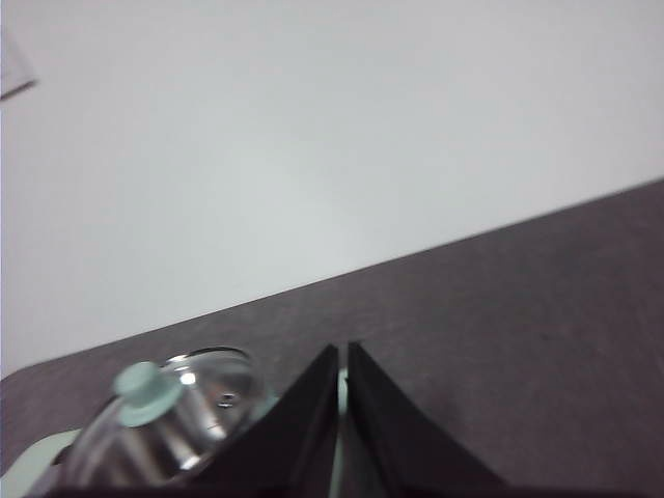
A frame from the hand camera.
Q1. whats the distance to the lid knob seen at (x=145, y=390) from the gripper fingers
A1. 26.0 centimetres

